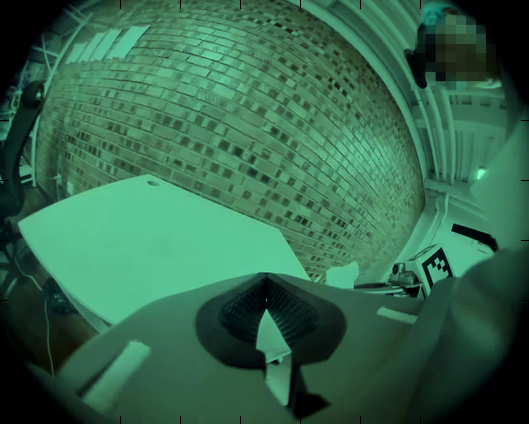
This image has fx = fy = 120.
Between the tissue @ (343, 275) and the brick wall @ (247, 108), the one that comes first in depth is the tissue.
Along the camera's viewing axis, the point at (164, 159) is 49.9 cm out.
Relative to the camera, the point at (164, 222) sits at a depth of 30.5 cm.
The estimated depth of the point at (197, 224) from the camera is 39.2 cm.
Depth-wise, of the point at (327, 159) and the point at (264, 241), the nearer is the point at (264, 241).
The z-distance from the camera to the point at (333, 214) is 84.1 cm.
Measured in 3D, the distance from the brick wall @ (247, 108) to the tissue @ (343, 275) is 71.9 cm.
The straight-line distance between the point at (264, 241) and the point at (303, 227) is 39.3 cm.
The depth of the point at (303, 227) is 81.7 cm.
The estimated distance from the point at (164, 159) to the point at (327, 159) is 90.3 cm.
